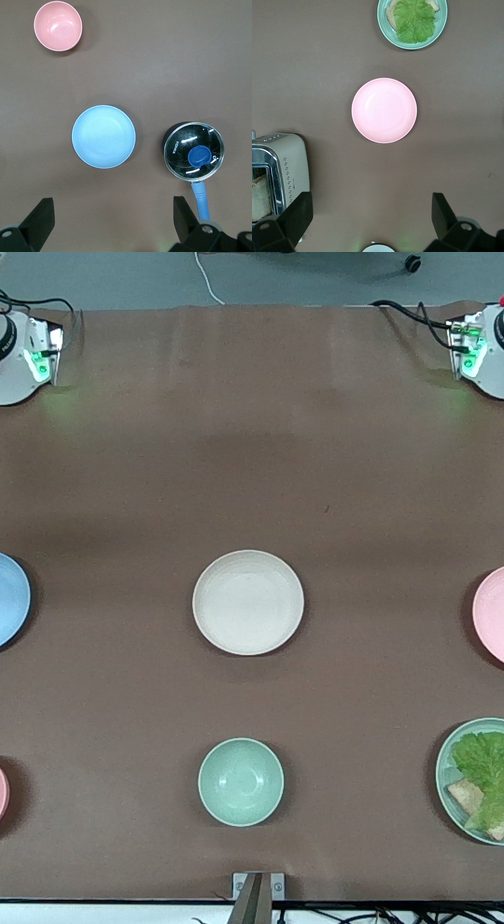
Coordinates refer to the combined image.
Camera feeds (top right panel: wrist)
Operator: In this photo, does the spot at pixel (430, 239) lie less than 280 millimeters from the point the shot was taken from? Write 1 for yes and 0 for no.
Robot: 0
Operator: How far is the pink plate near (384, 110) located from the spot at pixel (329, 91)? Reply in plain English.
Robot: The vector from the pink plate near (384, 110) to the spot at pixel (329, 91) has a length of 183 millimeters.
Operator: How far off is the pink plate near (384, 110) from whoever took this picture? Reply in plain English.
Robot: Measured from the camera, the pink plate near (384, 110) is 644 millimeters away.
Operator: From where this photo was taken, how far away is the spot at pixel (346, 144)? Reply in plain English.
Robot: The spot at pixel (346, 144) is at a depth of 675 millimeters.
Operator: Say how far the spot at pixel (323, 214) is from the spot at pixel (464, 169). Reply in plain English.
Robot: The real-world distance between the spot at pixel (323, 214) and the spot at pixel (464, 169) is approximately 512 millimeters.
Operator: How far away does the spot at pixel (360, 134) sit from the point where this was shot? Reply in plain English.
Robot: The camera's distance to the spot at pixel (360, 134) comes out to 667 millimeters.
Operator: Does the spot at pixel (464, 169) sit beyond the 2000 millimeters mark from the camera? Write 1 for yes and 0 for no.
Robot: 0
